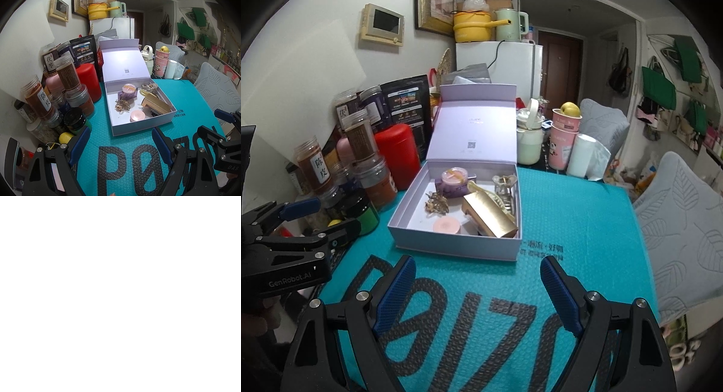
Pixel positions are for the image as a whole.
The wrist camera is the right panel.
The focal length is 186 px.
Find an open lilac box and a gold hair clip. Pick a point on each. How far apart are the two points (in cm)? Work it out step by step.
Open lilac box: pixel (452, 244), depth ≈ 29.0 cm
Gold hair clip: pixel (436, 205), depth ≈ 38.8 cm
Difference in the image plane ≈ 7.8 cm
Depth difference = 38.8 - 29.0 = 9.8 cm
Straight-line distance = √(difference in the image plane² + depth difference²) = √(7.8² + 9.8²) = 12.5 cm
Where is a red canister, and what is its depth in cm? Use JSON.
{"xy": [397, 155], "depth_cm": 39.0}
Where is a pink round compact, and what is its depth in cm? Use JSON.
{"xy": [446, 225], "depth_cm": 33.0}
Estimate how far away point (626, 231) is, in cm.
32.5
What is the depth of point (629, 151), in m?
1.456
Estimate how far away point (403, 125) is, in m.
0.391
